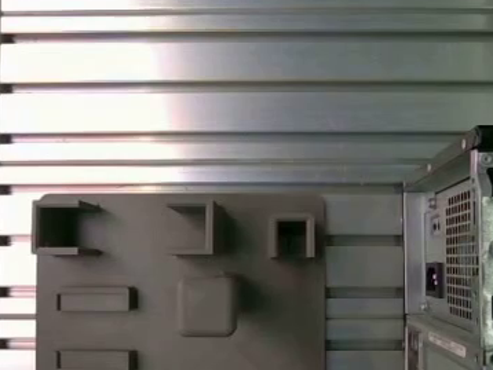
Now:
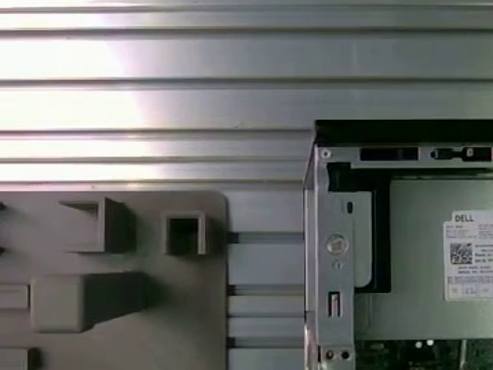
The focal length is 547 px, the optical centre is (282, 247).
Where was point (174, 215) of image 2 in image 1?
[282, 218]
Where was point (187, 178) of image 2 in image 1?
[282, 180]
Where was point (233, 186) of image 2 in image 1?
[329, 189]
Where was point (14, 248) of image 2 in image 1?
[111, 251]
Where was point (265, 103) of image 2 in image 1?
[360, 106]
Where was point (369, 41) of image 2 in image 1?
[464, 45]
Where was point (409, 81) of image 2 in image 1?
out of view
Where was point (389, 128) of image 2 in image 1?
out of view
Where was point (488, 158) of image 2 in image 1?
out of view
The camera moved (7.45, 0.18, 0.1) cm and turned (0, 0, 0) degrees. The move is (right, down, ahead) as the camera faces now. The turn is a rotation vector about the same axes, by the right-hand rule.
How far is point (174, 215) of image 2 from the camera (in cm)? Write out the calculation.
Same point in image 1: (282, 218)
Lens distortion: small
Corrected for the turn = (282, 218) rotated by (0, 0, 0) degrees = (282, 218)
Parallax in x = 282 − 174 = 108 px
Pixels from centre = 282 − 282 = 0 px
Depth = (focal length × move right − pixels from centre × move ahead) / parallax = (547 × 7.45 − 0 × 0.1) / 108 = (4075.15 − 0) / 108 = 4075.15 / 108 = 37.7 cm
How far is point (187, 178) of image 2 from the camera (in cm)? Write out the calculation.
Same point in image 1: (282, 180)
Lens distortion: small
Corrected for the turn = (282, 180) rotated by (0, 0, 0) degrees = (282, 180)
Parallax in x = 282 − 187 = 95 px
Pixels from centre = 282 − 282 = 0 px
Depth = (focal length × move right − pixels from centre × move ahead) / parallax = (547 × 7.45 − 0 × 0.1) / 95 = (4075.15 − 0) / 95 = 4075.15 / 95 = 42.9 cm
